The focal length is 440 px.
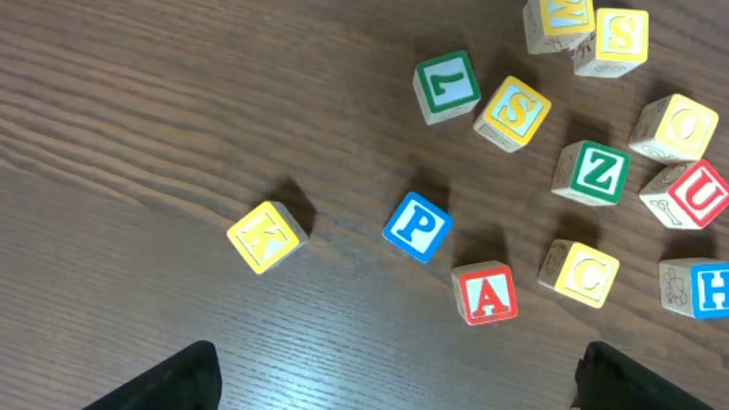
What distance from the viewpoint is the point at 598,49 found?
0.24 metres

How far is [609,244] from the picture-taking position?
0.878 feet

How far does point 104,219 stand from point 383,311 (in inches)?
7.15

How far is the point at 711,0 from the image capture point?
26.9 cm

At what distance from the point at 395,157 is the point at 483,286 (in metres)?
0.10

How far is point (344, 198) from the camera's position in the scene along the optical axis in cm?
27.7

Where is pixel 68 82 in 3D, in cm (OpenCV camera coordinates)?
(-18.3, -7.6, 28.7)

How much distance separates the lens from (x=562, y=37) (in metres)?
0.25

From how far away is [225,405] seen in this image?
0.909 feet

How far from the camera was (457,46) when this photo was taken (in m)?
0.28

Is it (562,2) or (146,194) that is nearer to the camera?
(562,2)

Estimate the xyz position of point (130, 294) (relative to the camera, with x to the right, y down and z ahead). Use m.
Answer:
(-0.144, 0.056, 0.282)

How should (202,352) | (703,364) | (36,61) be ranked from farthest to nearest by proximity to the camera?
(36,61) > (703,364) > (202,352)

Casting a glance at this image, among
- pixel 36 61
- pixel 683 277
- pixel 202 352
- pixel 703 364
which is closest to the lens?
pixel 202 352

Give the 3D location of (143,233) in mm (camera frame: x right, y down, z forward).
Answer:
(-136, 18, 282)

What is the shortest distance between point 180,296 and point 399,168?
15.7 centimetres

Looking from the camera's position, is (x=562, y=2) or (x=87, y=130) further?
(x=87, y=130)

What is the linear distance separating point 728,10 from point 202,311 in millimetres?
385

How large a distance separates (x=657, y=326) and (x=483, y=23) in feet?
0.73

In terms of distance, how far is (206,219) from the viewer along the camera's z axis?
28.1 cm

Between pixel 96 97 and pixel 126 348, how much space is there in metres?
0.16

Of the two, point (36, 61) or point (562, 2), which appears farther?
point (36, 61)

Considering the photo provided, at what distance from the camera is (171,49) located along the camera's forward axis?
28.5 centimetres
